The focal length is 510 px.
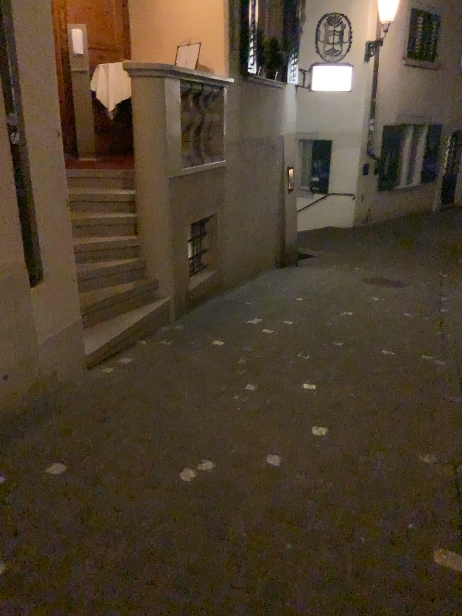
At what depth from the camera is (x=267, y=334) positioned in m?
4.78

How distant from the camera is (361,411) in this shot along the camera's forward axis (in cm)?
336

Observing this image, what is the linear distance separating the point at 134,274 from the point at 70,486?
8.83ft

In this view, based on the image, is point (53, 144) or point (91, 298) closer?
point (53, 144)

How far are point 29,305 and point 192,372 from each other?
131 centimetres

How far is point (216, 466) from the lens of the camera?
8.41ft

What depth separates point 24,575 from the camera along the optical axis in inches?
70.1

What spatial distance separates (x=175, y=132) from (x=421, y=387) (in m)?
3.00

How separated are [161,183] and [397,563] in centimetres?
356

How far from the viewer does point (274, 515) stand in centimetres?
222

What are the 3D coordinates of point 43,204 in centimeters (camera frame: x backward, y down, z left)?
(-301, -57, 111)

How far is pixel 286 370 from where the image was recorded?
13.0ft

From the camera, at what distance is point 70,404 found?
311cm

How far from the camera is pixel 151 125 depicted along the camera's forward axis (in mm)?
4457

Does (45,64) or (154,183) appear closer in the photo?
(45,64)

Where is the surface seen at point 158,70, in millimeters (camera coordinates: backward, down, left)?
(-4273, -1946, 599)

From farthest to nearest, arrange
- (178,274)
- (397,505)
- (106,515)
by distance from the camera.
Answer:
(178,274)
(397,505)
(106,515)

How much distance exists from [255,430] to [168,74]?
3034 millimetres

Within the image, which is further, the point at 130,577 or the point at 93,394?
the point at 93,394

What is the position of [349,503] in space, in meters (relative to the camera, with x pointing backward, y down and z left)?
(-2.38, 0.94, -0.56)

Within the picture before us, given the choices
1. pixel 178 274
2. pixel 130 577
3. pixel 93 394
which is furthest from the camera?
pixel 178 274

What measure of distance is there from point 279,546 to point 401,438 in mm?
1335

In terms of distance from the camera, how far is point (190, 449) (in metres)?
2.71
